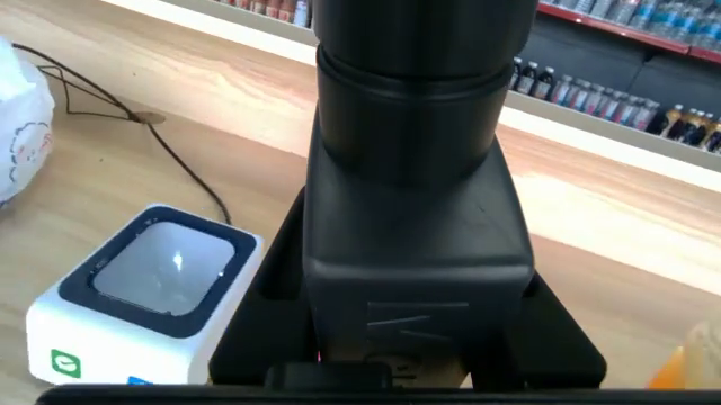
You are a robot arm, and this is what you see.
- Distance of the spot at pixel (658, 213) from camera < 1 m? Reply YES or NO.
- YES.
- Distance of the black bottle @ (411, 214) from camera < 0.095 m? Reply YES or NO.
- YES.
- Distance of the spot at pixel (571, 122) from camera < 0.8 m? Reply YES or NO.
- YES.
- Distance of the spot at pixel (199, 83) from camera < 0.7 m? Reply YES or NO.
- YES.
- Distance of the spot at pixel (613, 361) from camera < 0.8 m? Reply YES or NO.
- YES.
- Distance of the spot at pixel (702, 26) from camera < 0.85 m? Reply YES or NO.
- NO.
